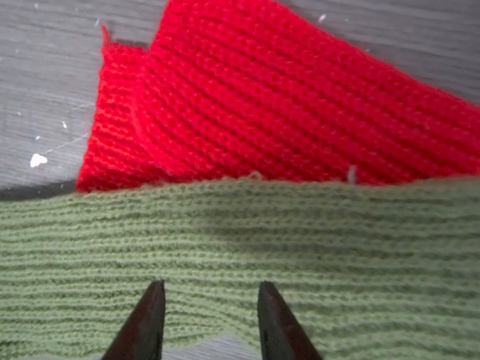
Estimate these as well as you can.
the red knit at pixel (x=260, y=95) L-R distance from jaws: right: 0.7 in
the red knit at pixel (x=260, y=95) distance along gripper axis: 2.3 in
gripper-frame up/down to the red knit at pixel (x=260, y=95): up: 2.1 in
